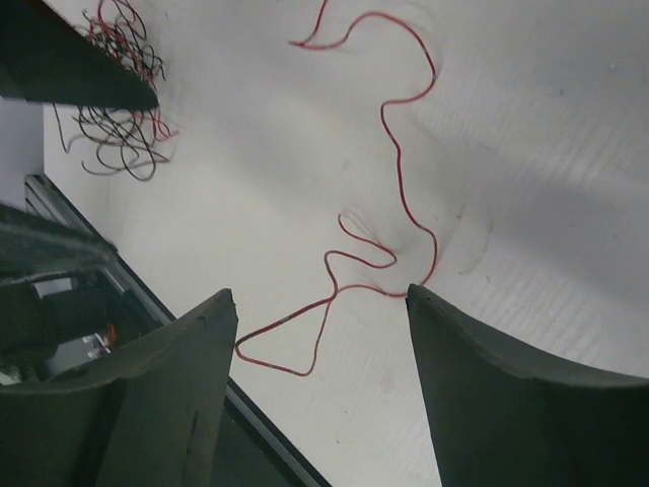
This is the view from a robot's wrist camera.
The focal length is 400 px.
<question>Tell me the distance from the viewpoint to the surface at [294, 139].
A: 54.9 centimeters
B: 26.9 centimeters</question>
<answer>B</answer>
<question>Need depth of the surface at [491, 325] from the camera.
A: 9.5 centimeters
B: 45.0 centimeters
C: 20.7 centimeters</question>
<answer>C</answer>
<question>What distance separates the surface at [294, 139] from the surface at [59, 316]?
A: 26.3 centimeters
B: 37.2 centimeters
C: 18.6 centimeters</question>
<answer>B</answer>
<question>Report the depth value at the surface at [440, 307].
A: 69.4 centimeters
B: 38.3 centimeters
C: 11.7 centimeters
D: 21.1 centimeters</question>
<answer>C</answer>
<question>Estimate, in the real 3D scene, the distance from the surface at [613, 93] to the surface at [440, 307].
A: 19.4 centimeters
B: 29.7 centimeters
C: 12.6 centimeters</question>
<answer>C</answer>
